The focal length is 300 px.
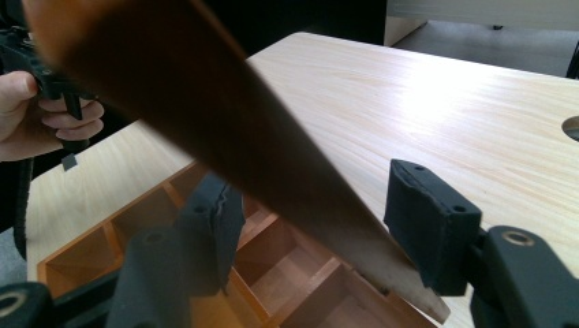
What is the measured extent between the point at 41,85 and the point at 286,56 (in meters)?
0.437

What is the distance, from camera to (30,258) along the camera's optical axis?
0.352 m

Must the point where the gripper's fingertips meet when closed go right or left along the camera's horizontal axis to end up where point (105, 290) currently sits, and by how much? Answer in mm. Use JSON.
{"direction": "left", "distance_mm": 48}

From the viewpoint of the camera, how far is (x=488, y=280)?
6.1 centimetres

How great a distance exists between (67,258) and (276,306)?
19.8 centimetres

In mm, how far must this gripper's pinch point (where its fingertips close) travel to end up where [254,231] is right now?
148

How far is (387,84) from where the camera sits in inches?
17.12

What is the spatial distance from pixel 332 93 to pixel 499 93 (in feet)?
0.699

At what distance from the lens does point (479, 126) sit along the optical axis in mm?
329

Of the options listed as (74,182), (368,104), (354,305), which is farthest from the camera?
(74,182)

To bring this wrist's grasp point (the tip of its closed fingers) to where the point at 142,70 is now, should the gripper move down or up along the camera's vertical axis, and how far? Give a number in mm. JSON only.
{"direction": "up", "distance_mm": 20}

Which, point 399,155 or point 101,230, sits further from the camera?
point 399,155

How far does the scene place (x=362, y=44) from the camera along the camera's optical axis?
21.90 inches

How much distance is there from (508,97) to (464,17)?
1.217 metres

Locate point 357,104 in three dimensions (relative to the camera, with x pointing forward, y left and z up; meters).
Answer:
(0.415, -0.095, 0.083)

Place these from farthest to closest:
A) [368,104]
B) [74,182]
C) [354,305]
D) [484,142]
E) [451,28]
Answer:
1. [451,28]
2. [74,182]
3. [368,104]
4. [484,142]
5. [354,305]

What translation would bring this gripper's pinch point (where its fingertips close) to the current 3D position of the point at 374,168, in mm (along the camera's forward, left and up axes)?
(208, -84, 1)

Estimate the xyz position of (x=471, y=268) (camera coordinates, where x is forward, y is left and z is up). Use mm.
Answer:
(67, -41, -24)

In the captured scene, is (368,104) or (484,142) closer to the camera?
(484,142)

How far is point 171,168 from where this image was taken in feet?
1.359

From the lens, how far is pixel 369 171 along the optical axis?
0.319 metres

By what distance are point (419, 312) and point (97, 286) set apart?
16.3 centimetres

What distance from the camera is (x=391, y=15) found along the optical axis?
150.9 centimetres

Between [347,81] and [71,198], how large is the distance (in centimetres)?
44.4

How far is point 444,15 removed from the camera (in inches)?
52.91

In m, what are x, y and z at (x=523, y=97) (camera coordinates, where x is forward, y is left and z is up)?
(0.345, -0.275, 0.077)

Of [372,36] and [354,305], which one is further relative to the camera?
[372,36]
